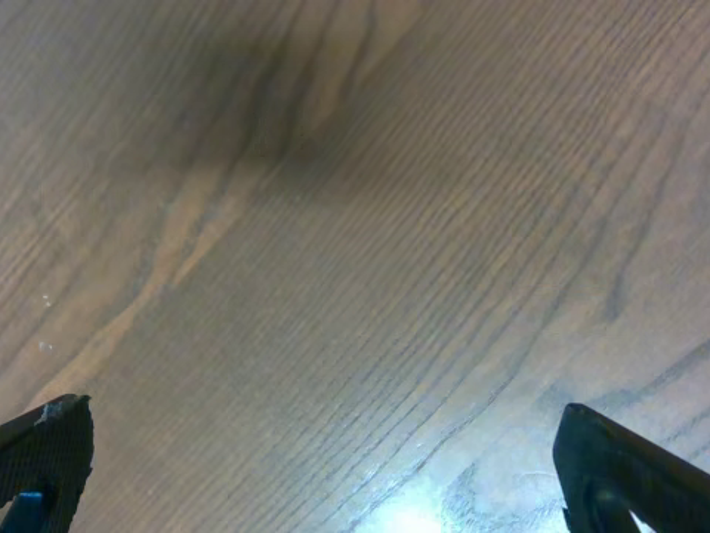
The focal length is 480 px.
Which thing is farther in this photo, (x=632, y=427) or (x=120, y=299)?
(x=120, y=299)

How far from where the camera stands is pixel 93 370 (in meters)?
0.271

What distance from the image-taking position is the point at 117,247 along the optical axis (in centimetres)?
27.2

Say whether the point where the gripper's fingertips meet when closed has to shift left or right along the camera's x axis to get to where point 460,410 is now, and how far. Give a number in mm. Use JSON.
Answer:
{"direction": "right", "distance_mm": 62}

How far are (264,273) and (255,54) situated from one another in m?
0.125

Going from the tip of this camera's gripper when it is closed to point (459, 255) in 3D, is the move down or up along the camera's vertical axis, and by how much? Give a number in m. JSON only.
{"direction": "up", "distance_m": 0.040}

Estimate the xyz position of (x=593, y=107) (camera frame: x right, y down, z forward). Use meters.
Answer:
(0.121, -0.081, 0.252)

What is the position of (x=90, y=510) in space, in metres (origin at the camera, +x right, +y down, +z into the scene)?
(-0.154, 0.143, 0.268)

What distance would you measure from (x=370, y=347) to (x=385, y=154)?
10.3 cm

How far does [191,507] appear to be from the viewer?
26.3cm

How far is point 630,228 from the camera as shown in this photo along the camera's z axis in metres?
0.249

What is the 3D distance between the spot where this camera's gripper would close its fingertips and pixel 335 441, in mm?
174

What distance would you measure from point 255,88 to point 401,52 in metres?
0.083

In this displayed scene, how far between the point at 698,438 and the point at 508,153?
0.547ft

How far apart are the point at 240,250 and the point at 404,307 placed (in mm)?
95

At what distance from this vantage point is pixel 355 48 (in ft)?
0.865

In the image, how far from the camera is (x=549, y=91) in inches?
10.01

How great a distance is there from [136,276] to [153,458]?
105mm

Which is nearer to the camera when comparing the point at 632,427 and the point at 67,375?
the point at 632,427

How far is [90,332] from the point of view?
0.272 meters

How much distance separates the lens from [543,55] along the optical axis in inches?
10.04

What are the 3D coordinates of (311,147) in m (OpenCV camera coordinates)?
(-0.024, -0.066, 0.264)

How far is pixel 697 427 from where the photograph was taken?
0.244 meters

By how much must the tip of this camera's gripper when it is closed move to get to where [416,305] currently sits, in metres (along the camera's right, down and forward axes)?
(0.039, -0.014, 0.162)
